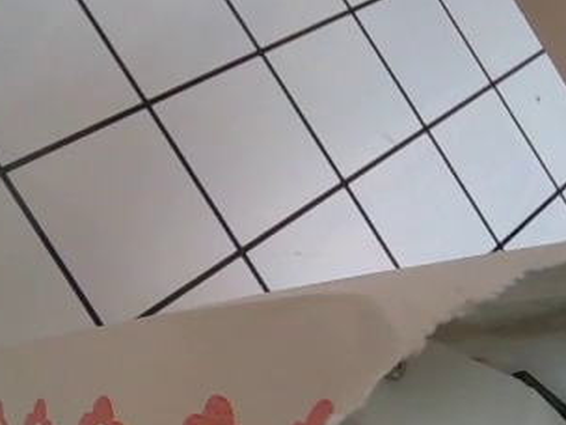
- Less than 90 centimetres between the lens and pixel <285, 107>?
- yes
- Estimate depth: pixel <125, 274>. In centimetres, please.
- 37.6 centimetres
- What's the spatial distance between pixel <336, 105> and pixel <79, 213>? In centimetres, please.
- 20.8 centimetres
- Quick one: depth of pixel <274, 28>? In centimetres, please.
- 50.5 centimetres
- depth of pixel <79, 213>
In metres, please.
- 0.373 metres
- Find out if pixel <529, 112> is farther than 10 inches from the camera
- yes
